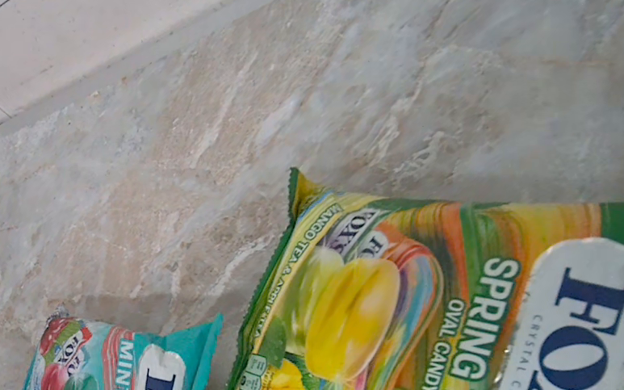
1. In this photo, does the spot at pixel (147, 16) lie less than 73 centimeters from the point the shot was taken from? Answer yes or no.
Yes
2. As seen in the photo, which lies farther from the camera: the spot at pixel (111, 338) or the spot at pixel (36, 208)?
The spot at pixel (36, 208)
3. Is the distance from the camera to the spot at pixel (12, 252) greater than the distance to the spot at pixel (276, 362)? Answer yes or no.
Yes
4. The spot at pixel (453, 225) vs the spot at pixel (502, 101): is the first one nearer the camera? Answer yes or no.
Yes
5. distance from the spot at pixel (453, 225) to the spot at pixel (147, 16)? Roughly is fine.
31 centimeters
